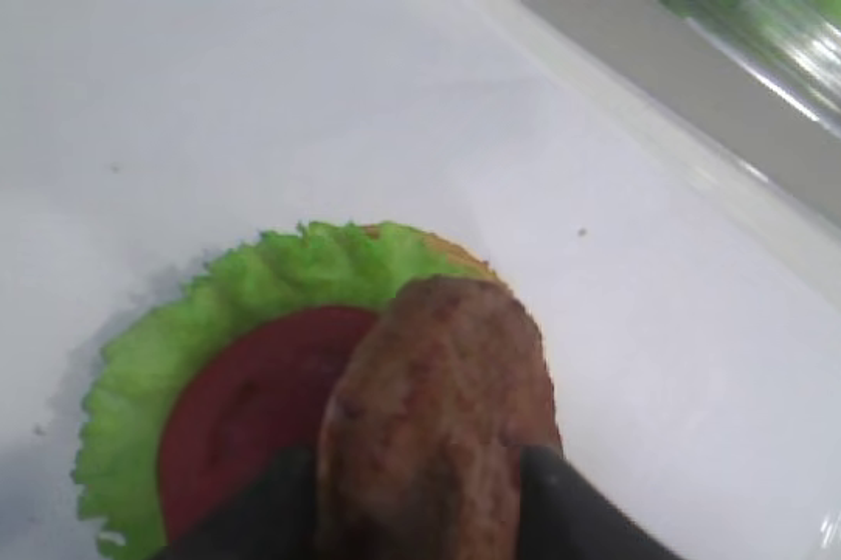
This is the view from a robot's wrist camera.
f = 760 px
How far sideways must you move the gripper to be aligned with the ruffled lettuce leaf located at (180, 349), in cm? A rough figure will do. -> Best guess: 6cm left.
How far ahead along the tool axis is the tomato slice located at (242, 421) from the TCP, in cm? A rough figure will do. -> 5cm in the pointing direction.
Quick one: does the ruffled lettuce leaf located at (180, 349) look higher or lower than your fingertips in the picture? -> The ruffled lettuce leaf located at (180, 349) is higher in the picture.
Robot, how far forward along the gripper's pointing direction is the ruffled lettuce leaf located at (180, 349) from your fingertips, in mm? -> About 59mm.
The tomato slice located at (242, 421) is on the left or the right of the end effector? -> Left, that's it.
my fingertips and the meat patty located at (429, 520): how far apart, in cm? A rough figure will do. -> The gap is 1cm.
